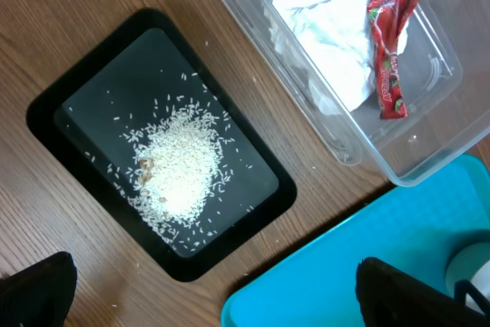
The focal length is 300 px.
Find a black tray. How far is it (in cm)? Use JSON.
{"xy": [127, 76], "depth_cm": 34.2}
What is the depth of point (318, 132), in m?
0.37
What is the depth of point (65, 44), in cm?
33.0
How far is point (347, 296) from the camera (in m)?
0.43
